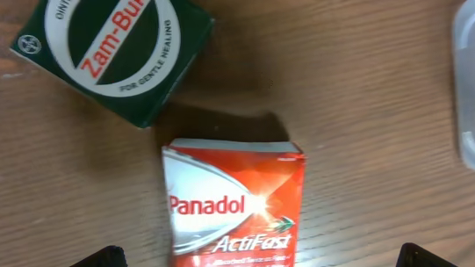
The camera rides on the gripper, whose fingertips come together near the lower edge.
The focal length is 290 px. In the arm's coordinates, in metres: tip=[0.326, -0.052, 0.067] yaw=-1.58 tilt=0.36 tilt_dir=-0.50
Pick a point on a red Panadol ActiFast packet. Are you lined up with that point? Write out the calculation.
Red Panadol ActiFast packet: at (233, 219)
Going straight down, the gripper lands at: (237, 215)
Gap right in the picture ≈ -0.002 m
Gap up in the picture ≈ -0.002 m
Picture right, in the arm's axes = (cos(yaw), sin(yaw)) = (cos(-1.58), sin(-1.58)) = (-0.009, -1.000)
Picture up, in the arm's axes = (-sin(yaw), cos(yaw)) = (1.000, -0.009)
Move = gap right * picture right + gap up * picture up = -0.002 * (-0.009, -1.000) + (-0.002) * (1.000, -0.009) = (-0.002, 0.002) m
New position = tip + move = (0.326, -0.052) + (-0.002, 0.002) = (0.324, -0.050) m
Distance to move = sqrt((-0.002)^2 + 0.002^2) = 0.003 m
Lined up (within 0.02 m)? 0.003 < 0.02, so yes
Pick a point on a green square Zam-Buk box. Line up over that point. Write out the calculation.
Green square Zam-Buk box: at (116, 48)
Going straight down, the gripper lands at: (237, 215)
Gap right in the picture ≈ -0.054 m
Gap up in the picture ≈ 0.078 m
Picture right, in the arm's axes = (cos(yaw), sin(yaw)) = (cos(-1.58), sin(-1.58)) = (-0.009, -1.000)
Picture up, in the arm's axes = (-sin(yaw), cos(yaw)) = (1.000, -0.009)
Move = gap right * picture right + gap up * picture up = -0.054 * (-0.009, -1.000) + 0.078 * (1.000, -0.009) = (0.078, 0.053) m
New position = tip + move = (0.326, -0.052) + (0.078, 0.053) = (0.404, 0.001) m
Distance to move = sqrt(0.078^2 + 0.053^2) = 0.094 m
Lined up to begin with (within 0.02 m)? 0.094 >= 0.02, so no
